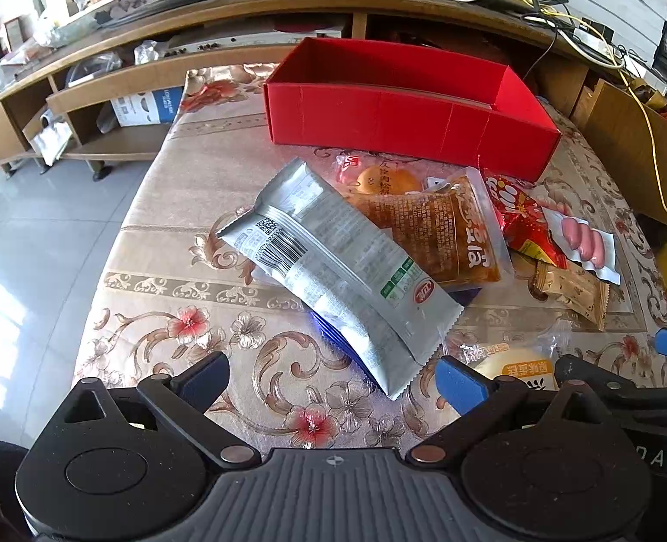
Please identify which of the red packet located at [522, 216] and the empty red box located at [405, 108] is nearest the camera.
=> The red packet is closest.
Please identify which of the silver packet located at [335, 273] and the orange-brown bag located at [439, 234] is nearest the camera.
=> The silver packet is closest.
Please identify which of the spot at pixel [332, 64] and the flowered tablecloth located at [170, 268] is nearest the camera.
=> The flowered tablecloth located at [170, 268] is closest.
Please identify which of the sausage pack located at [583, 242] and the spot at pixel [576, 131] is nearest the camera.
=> The sausage pack located at [583, 242] is closest.
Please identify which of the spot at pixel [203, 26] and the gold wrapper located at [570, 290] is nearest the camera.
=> The gold wrapper located at [570, 290] is closest.
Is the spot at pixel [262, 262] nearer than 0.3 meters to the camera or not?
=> yes
